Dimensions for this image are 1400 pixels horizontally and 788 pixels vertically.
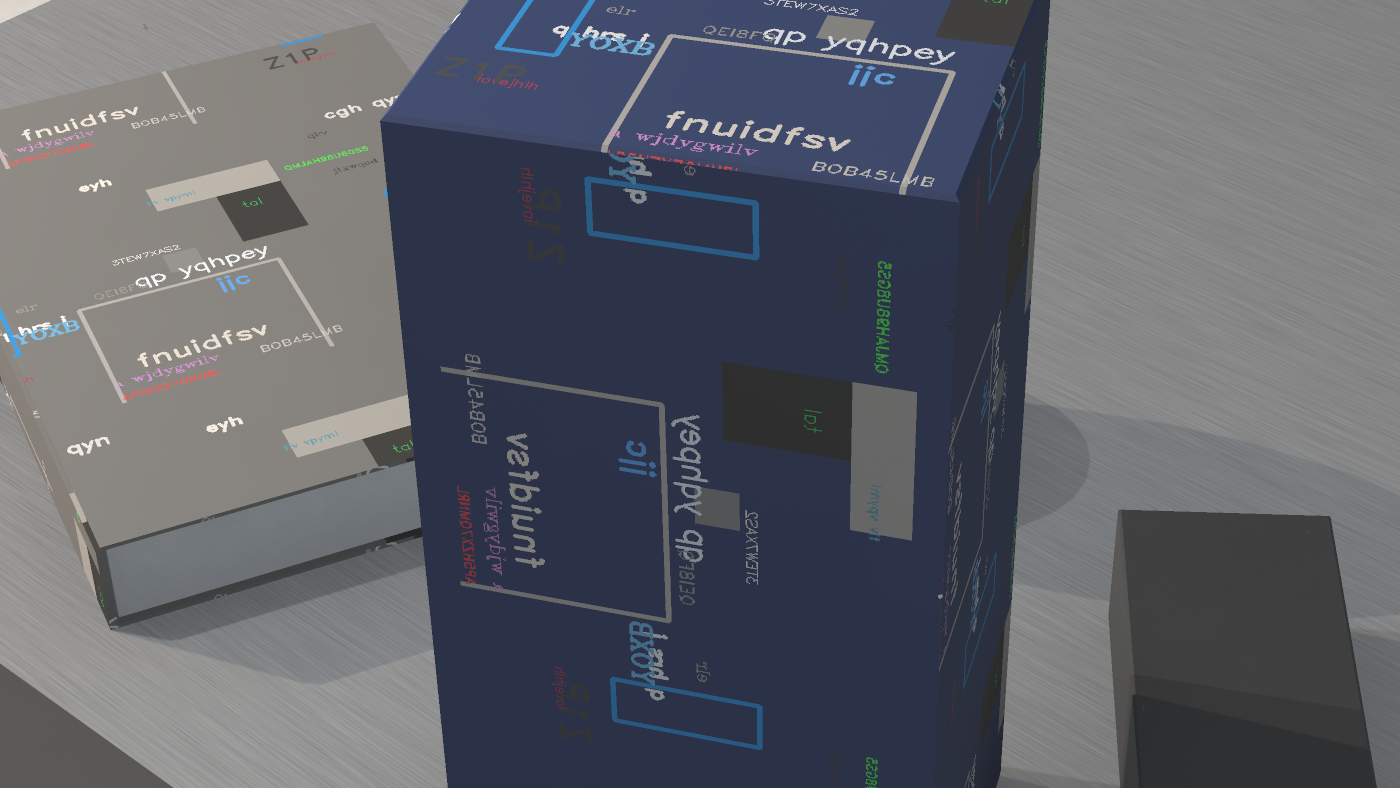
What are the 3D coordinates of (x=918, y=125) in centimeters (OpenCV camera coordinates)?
(3.1, -3.9, 40.2)

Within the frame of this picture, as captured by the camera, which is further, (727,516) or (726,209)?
(727,516)

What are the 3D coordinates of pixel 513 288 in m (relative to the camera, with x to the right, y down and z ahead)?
(-0.028, -0.016, 0.418)

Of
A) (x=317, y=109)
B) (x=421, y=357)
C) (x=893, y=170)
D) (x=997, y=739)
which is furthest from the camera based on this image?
(x=317, y=109)

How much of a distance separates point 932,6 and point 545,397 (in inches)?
3.33

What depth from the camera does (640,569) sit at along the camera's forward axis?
1.459 ft

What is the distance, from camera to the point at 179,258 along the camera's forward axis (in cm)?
65.6

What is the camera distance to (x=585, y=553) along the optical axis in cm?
44.6

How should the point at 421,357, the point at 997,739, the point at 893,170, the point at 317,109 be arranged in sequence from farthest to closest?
the point at 317,109
the point at 997,739
the point at 421,357
the point at 893,170

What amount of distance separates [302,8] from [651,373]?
1.330ft

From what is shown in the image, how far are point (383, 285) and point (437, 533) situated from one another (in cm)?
20.0

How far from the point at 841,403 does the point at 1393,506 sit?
0.24 metres

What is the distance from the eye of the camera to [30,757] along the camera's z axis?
0.55 metres

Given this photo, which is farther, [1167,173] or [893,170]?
[1167,173]

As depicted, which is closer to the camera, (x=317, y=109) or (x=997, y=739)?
(x=997, y=739)

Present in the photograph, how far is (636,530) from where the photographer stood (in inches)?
17.33

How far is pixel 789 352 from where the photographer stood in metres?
0.41

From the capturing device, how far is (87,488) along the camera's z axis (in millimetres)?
587

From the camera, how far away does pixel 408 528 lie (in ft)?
1.99

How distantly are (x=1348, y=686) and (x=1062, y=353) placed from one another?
15.4cm

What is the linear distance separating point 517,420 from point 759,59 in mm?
68

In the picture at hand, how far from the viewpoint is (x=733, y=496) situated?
430 millimetres

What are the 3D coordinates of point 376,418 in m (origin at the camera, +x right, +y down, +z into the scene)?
(-0.070, 0.005, 0.605)
